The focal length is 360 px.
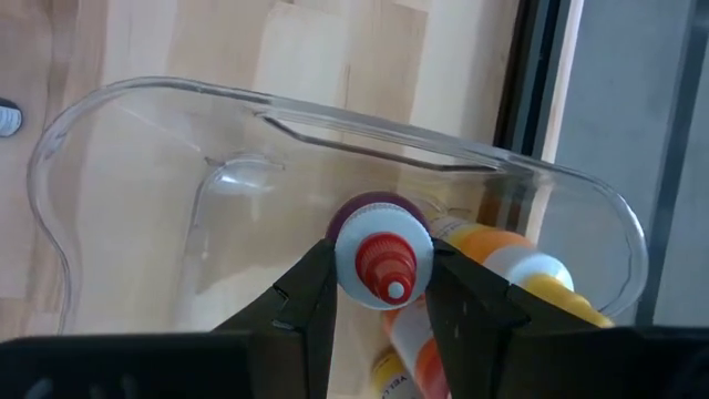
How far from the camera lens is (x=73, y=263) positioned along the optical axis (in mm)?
178

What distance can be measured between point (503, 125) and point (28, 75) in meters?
0.248

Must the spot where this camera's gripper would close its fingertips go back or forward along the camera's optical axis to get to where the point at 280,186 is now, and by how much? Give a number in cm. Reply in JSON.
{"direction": "forward", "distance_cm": 8.5}

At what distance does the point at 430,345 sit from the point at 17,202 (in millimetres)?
205

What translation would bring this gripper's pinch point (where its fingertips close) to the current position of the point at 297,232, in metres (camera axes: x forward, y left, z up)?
(0.088, 0.040, 0.000)

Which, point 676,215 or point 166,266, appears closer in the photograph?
point 166,266

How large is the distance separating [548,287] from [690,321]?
1.697 m

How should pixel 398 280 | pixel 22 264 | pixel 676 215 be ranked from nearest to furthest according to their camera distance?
pixel 398 280, pixel 22 264, pixel 676 215

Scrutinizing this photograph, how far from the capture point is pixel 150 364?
1.38 inches

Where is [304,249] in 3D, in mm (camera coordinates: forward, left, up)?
(198, 26, -28)

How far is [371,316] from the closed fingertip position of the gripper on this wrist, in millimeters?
109

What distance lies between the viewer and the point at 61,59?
0.174 meters

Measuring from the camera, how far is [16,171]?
0.568 feet

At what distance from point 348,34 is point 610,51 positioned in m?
1.360

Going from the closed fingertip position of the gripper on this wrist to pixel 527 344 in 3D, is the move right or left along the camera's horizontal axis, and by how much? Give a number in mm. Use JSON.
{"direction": "right", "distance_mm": 18}

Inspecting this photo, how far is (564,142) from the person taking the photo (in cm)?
116.8

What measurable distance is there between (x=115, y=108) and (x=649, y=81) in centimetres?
156.2

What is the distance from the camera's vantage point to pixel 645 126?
47.73 inches

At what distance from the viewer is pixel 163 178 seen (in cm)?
18.4

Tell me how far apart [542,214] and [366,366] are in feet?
0.431

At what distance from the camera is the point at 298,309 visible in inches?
2.57

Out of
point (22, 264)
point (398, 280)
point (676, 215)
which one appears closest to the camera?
point (398, 280)

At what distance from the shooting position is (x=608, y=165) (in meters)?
1.199

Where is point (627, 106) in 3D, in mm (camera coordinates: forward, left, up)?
(1197, -927, 307)

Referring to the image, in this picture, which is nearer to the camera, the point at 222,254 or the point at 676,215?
the point at 222,254

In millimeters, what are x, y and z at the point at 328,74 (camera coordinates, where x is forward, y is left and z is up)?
(195, 13, 67)
